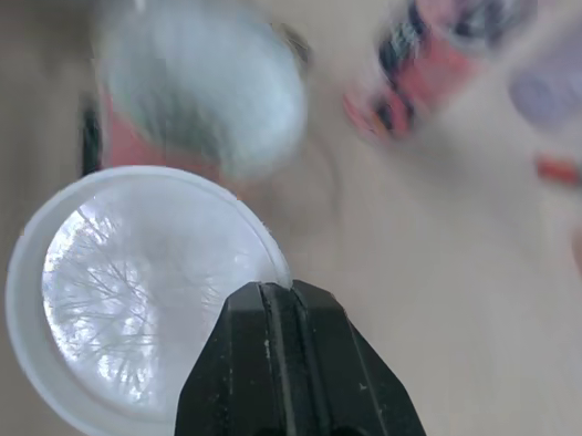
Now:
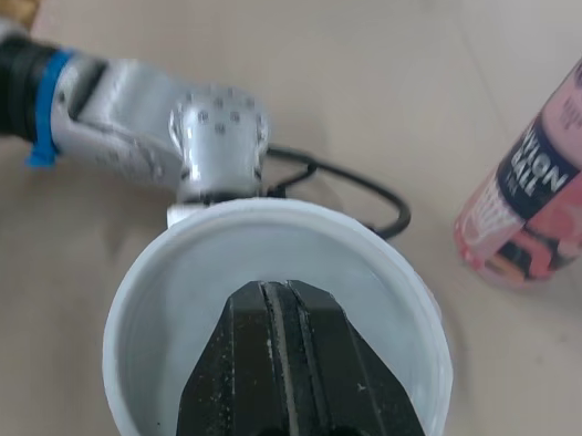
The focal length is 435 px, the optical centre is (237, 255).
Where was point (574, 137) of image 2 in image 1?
[433, 11]
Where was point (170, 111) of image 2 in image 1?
out of view
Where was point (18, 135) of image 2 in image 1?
out of view
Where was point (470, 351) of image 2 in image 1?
[344, 185]
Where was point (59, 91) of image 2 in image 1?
out of view
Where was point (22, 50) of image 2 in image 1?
out of view
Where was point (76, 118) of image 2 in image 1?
out of view
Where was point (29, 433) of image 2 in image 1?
out of view
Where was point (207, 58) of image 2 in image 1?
out of view
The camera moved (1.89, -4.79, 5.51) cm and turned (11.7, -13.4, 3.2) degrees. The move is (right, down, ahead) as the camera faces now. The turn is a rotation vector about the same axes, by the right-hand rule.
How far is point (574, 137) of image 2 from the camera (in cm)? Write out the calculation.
Match in image 1: (433, 11)
Lens distortion: too large to triangulate
Depth ≈ 18.1 cm
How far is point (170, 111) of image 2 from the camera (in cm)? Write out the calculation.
Match in image 1: out of view, so can't triangulate
Depth ≈ 22.7 cm
